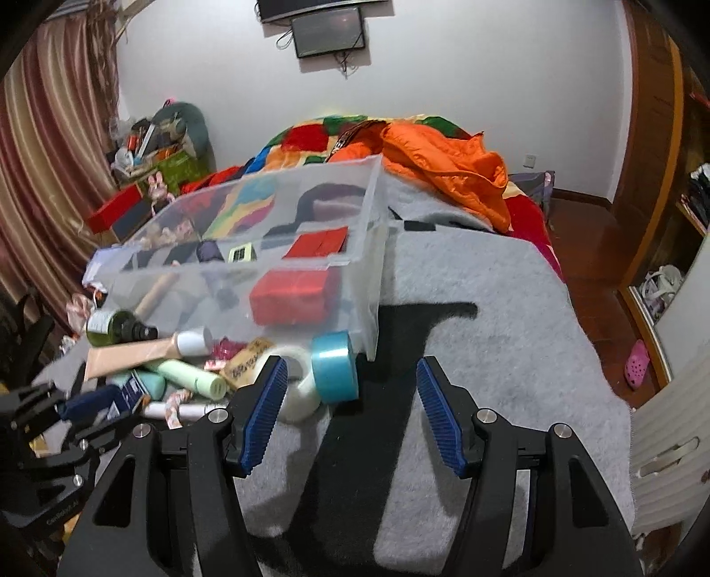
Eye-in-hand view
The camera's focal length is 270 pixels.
- Quick one: how much further out is the blanket at [488, 333] than the blue tape roll at [335, 366]? [m] No need to be exact.
- By about 0.03 meters.
- What's the depth of the white tape roll at [295, 400] in this frame? [m] No need to be exact.
- It's roughly 0.13 meters from the lens.
- The spot at pixel [396, 213] closer than 0.28 meters to the lens?
- Nope
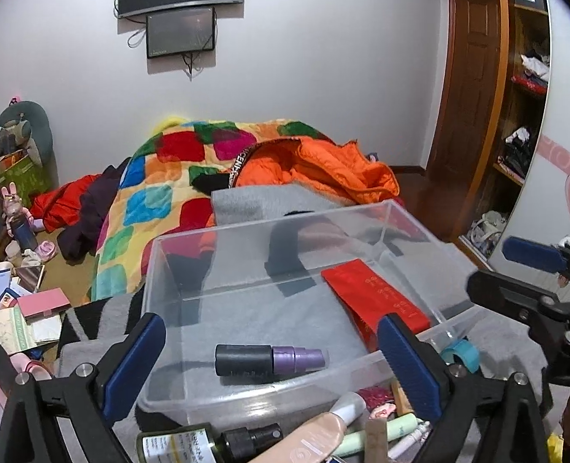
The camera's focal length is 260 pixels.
- Quick one: how much further out is the spot at pixel [292, 76] than the red packet at [373, 302]? [m] No need to be exact.
- By about 1.27 meters.
- What's the depth of the spot at pixel [122, 65] in this frame? [m] No need to be exact.
- It's roughly 1.08 meters from the lens.
- The olive spray bottle at [187, 454] closer than 0.05 meters to the lens?
- Nope
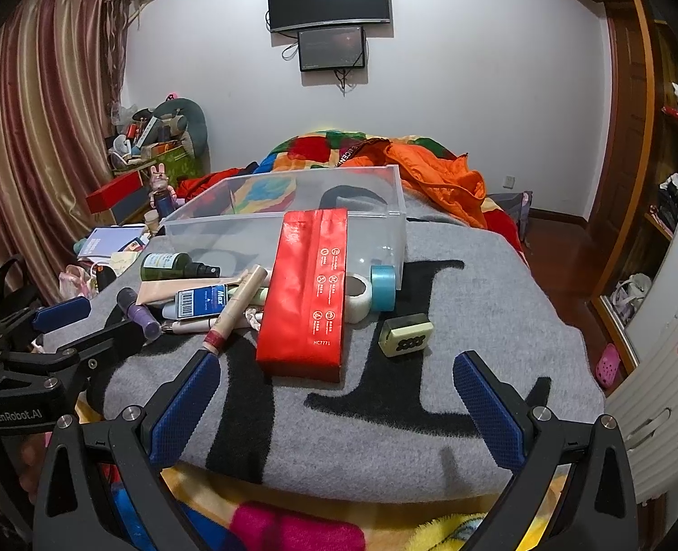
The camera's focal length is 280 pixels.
- What's the depth of the red box at [311, 292] in this frame? [m] No need to be exact.
- It's roughly 0.19 meters from the lens.
- The orange jacket at [435, 175] closer than 0.96 meters to the lens?
- Yep
